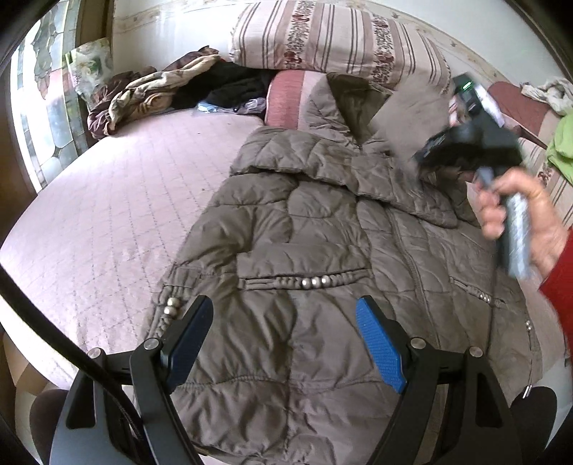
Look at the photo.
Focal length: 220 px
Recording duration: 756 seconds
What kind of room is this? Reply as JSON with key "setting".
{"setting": "bedroom"}
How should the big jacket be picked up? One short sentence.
Grip a thick fold of the fabric and lift it slowly so it doesn't snag.
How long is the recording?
756 seconds
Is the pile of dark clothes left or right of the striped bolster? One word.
Left
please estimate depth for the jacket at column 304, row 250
228 mm
